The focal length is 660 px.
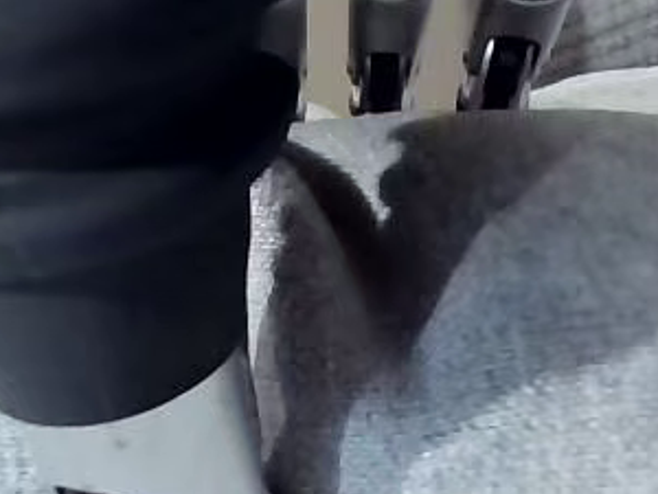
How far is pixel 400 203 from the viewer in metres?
0.115

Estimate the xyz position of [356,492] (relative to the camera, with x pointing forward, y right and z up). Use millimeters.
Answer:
(97, 4, -36)

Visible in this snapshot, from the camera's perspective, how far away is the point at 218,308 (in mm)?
69

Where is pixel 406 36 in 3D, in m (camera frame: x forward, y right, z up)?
(0.152, 0.017, 0.047)

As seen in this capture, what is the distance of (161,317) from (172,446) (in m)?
0.015

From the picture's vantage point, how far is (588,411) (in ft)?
0.311

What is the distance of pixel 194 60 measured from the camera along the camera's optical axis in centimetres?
6.1

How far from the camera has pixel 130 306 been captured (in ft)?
0.213

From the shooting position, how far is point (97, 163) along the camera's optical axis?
6.1 cm

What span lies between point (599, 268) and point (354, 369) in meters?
0.042

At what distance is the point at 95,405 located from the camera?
0.065m

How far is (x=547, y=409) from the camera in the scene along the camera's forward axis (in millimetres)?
94

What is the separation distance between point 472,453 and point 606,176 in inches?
2.13

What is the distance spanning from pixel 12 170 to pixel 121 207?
0.034 ft

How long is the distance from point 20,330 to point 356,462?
54mm

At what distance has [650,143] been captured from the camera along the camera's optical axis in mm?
121

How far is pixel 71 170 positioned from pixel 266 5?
0.083ft

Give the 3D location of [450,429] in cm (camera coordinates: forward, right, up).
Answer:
(9.5, 1.7, -2.6)
